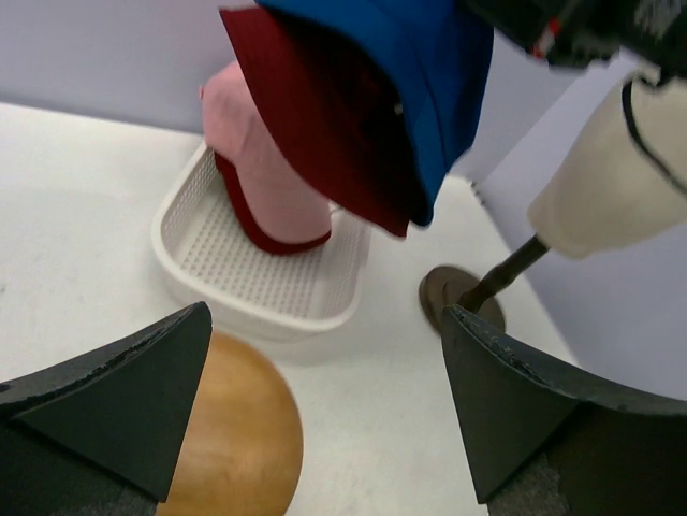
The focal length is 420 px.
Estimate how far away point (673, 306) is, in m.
0.668
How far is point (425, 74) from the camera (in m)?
0.282
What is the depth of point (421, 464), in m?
0.492
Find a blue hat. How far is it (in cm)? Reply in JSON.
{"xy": [433, 47], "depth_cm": 28.1}
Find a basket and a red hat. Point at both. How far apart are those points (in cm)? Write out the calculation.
Basket: at (265, 296), depth ~ 53.4 cm
Red hat: at (325, 101), depth ~ 28.9 cm
Gap in the image plane ~ 17.4 cm
Depth gap = 53.4 - 28.9 = 24.5 cm
Total distance = sqrt(gap in the image plane**2 + depth gap**2) = sqrt(17.4**2 + 24.5**2) = 30.1 cm
